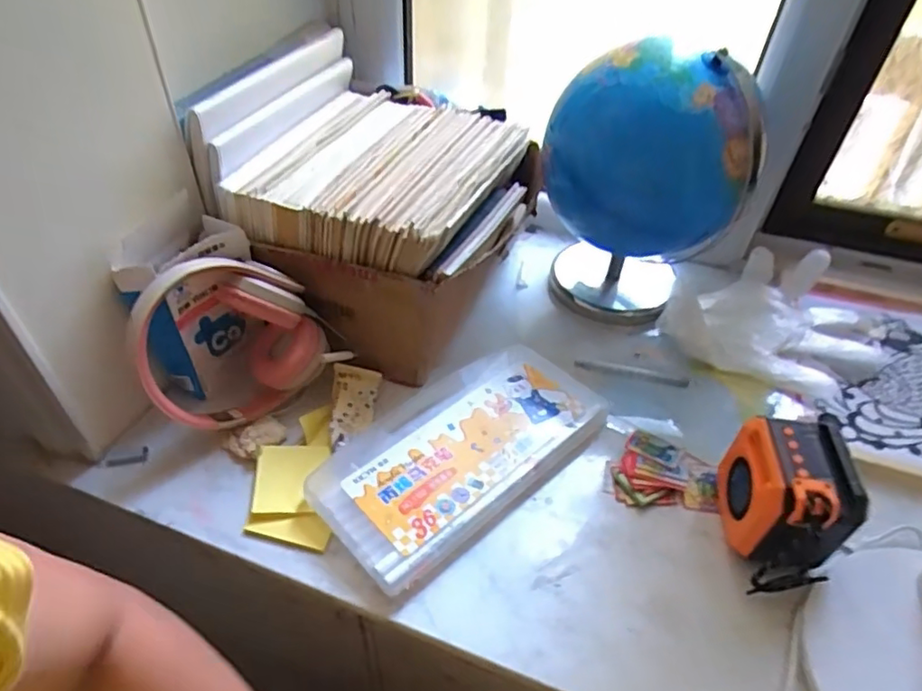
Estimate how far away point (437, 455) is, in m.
0.558
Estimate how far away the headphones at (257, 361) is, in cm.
58.3
